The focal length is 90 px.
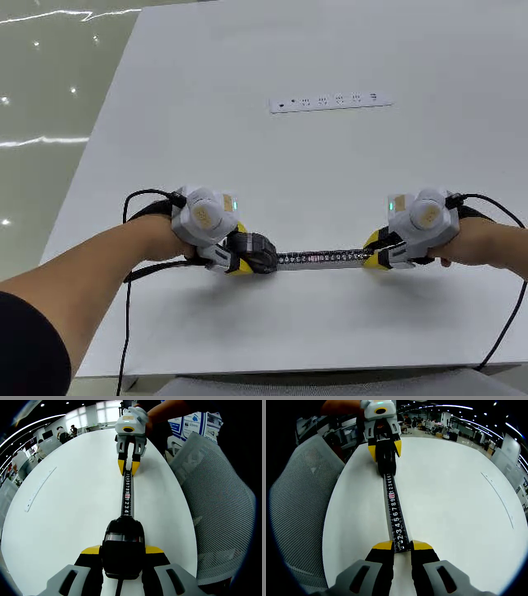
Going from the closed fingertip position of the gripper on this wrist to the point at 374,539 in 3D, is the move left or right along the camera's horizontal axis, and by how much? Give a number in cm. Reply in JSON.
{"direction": "left", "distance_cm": 4.6}

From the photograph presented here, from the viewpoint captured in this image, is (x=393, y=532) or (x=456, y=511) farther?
(x=456, y=511)

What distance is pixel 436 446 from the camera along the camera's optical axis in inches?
14.66

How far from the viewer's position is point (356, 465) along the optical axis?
0.273m

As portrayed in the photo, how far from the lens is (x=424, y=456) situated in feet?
0.955

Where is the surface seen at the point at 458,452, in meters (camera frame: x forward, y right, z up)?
(0.367, 0.347, 0.285)

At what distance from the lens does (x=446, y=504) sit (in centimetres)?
16.7

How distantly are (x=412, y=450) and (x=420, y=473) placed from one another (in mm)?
165

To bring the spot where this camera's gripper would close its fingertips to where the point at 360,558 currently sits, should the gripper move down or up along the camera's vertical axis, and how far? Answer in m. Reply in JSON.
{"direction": "down", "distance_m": 0.034}

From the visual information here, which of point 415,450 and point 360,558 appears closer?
point 360,558

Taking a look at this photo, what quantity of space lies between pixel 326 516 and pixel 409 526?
0.641 feet

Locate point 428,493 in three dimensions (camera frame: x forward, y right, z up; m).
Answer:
(0.184, 0.063, 0.015)

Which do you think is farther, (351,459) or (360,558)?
(351,459)

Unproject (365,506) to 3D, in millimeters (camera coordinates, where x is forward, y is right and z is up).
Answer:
(169, -72, -12)

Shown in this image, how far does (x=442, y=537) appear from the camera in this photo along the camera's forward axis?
12.8 cm

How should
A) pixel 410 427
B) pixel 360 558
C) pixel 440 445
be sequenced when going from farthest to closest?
pixel 410 427 → pixel 440 445 → pixel 360 558

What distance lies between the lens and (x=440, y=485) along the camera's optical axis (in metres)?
0.200

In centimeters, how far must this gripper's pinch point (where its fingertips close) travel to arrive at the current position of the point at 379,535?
3.9

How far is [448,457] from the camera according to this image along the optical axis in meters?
0.305

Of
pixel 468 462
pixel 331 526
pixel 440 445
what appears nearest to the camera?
pixel 331 526

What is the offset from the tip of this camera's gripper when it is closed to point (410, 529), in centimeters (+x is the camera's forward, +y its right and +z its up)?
(1.5, 1.3, 1.3)

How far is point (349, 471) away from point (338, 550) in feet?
0.807

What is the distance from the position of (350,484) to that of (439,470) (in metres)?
0.262

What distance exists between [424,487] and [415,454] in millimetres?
183

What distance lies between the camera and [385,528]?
0.142 metres

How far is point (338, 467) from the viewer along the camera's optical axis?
26.6cm

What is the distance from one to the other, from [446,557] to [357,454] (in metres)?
0.477
